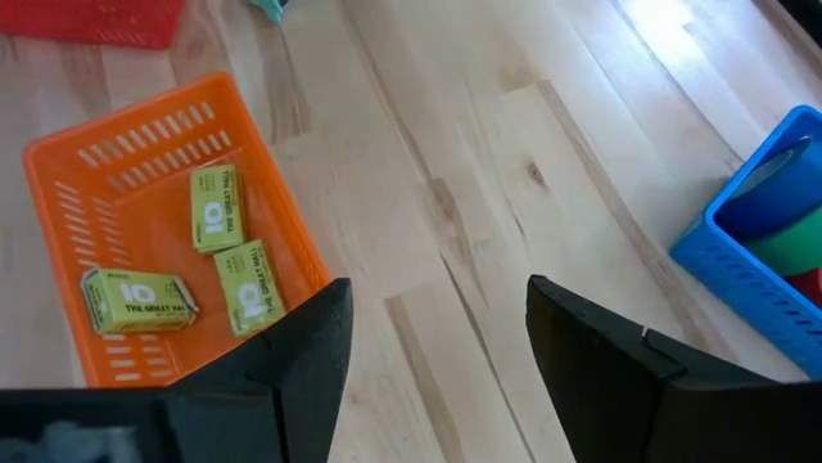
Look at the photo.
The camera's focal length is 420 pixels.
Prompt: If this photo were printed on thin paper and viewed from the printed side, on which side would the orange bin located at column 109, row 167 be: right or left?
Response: left

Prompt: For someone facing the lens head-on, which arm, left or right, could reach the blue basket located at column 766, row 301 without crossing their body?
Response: left

